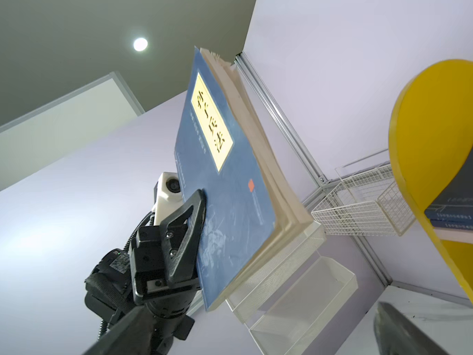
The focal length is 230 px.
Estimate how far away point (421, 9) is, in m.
0.37
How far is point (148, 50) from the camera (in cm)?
187.4
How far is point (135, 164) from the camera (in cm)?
70.4
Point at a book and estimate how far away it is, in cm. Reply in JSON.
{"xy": [257, 216], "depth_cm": 13.7}
